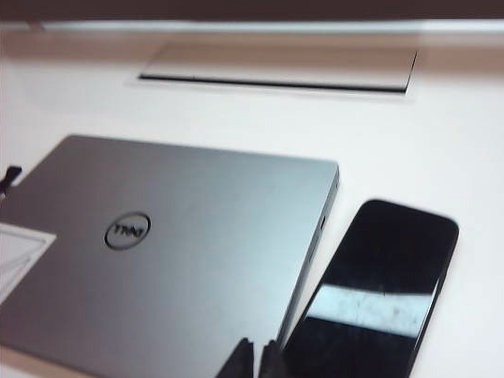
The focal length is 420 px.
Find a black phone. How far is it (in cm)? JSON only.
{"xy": [349, 350], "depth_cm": 27.8}
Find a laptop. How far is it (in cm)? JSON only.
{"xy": [177, 258], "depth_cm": 34.2}
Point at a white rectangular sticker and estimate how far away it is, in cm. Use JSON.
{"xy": [21, 245], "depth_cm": 38.0}
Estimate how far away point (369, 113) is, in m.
0.465
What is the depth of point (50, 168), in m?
0.453
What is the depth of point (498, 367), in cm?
26.7
